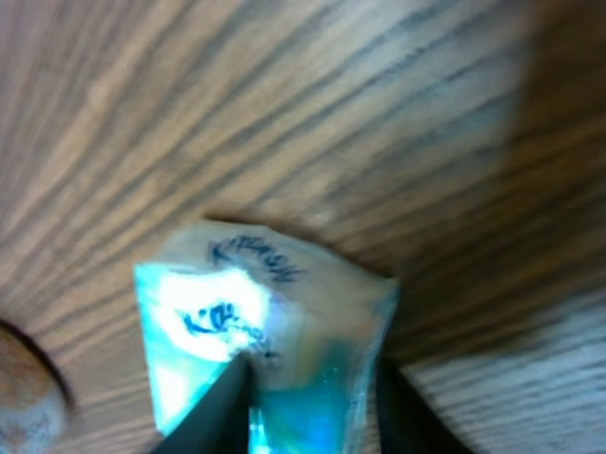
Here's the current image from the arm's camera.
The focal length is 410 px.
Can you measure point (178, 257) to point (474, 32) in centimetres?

7.5 cm.

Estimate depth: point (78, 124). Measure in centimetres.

10.8 cm.

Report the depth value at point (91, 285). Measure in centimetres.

14.0 cm.

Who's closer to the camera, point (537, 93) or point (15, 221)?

Point (537, 93).

